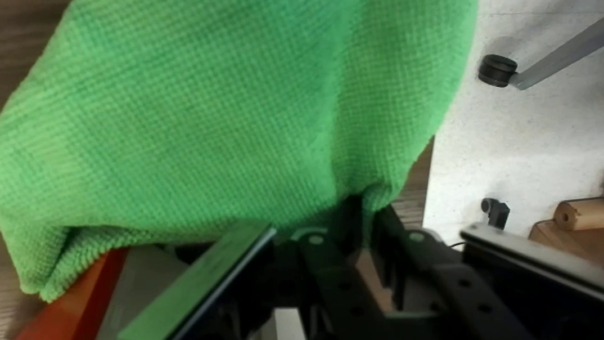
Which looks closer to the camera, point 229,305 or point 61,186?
point 229,305

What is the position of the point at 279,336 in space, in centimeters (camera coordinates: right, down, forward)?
(-0.6, 4.8, 11.7)

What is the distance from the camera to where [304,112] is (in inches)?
5.50

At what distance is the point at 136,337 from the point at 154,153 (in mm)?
67

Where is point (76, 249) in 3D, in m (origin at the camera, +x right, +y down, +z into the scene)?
(-0.086, 0.030, 0.156)

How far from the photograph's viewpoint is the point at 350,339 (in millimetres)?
78

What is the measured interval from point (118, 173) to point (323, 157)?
0.233 ft

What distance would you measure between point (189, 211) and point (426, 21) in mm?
101

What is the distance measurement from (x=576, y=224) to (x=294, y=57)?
139.1 centimetres

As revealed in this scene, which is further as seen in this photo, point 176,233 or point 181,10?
point 176,233

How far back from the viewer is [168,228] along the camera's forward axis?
14.9 centimetres

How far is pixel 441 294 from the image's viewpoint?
0.315 ft

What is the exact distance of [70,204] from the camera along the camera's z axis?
0.453 ft

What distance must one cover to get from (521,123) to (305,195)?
108.7 cm

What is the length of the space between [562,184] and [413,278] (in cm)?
132.8

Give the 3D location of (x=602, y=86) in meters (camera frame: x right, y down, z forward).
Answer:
(0.747, -0.208, 1.040)

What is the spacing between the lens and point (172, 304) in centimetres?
9.5

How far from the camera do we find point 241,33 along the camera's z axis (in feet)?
0.405

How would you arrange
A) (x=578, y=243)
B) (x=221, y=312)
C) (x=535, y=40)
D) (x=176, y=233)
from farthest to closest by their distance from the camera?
(x=578, y=243) → (x=535, y=40) → (x=176, y=233) → (x=221, y=312)

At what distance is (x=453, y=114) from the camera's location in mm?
1023

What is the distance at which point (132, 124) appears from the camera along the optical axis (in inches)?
5.12

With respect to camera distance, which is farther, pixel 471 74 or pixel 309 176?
pixel 471 74

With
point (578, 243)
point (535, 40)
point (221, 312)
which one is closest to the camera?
point (221, 312)
